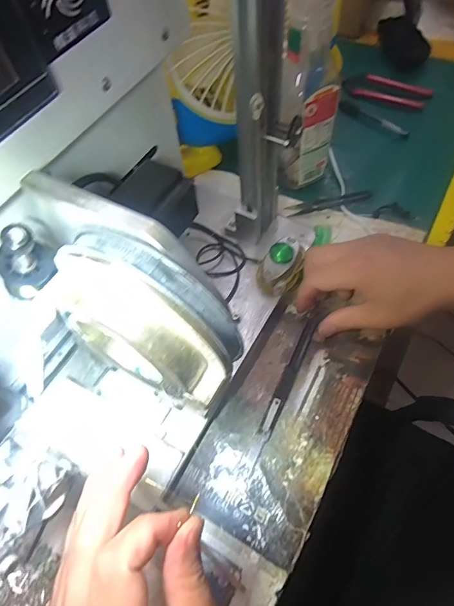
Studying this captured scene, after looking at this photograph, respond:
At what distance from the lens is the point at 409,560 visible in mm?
470

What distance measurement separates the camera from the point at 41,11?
8.01 inches

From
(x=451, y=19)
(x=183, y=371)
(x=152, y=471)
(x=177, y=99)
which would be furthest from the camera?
(x=451, y=19)

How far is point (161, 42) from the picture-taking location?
29.2cm

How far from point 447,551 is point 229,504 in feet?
1.097

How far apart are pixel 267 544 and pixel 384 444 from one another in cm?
28.9

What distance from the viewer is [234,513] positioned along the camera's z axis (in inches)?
12.14

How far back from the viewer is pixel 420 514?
0.488 metres

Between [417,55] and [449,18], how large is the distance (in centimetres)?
13.2

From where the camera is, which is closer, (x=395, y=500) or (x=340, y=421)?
(x=340, y=421)

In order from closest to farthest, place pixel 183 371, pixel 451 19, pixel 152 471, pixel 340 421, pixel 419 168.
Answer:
1. pixel 183 371
2. pixel 152 471
3. pixel 340 421
4. pixel 419 168
5. pixel 451 19

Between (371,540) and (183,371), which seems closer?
(183,371)

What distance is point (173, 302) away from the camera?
18.5 cm

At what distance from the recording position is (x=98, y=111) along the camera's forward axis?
0.875 ft

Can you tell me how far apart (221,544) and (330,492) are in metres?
0.264

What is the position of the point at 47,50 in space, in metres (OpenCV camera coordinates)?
(-0.098, -0.138, 0.213)

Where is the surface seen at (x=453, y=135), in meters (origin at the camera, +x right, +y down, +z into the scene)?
(0.289, -0.214, 0.496)

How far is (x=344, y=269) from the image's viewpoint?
13.05 inches

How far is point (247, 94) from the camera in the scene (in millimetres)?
281

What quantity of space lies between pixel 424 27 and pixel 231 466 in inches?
31.50

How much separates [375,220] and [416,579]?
1.389 feet

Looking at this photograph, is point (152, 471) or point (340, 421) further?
point (340, 421)

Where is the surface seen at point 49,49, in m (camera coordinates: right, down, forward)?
(-0.098, -0.140, 0.215)
